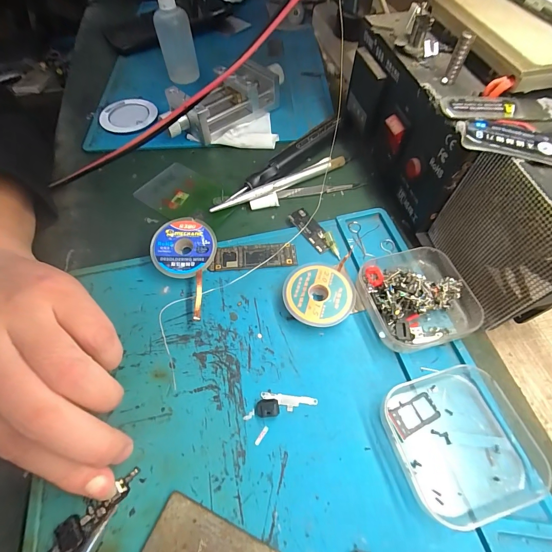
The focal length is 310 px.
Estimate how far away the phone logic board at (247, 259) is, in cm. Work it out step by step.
Opposite edges: (213, 259), (296, 253)
True size ≈ 6.1 cm
Size in the image = √((296 − 213)² + (259 − 253)²) = 83 px
Depth = focal length × true size / size in the image = 310 × 6.1 / 83 = 22.8 cm
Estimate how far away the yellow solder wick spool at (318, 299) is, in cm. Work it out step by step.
Opposite edges: (281, 295), (355, 295)
True size ≈ 4.8 cm
Size in the image = 355 − 281 = 74 px
Depth = focal length × true size / size in the image = 310 × 4.8 / 74 = 20.1 cm
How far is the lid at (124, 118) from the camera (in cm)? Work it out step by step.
Opposite edges: (98, 121), (158, 110)
True size ≈ 6.3 cm
Size in the image = √((158 − 98)² + (121 − 110)²) = 61 px
Depth = focal length × true size / size in the image = 310 × 6.3 / 61 = 32.0 cm
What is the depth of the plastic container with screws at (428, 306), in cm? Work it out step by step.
Opposite edges: (396, 253), (442, 345)
True size ≈ 6.6 cm
Size in the image = √((442 − 396)² + (345 − 253)²) = 103 px
Depth = focal length × true size / size in the image = 310 × 6.6 / 103 = 19.9 cm
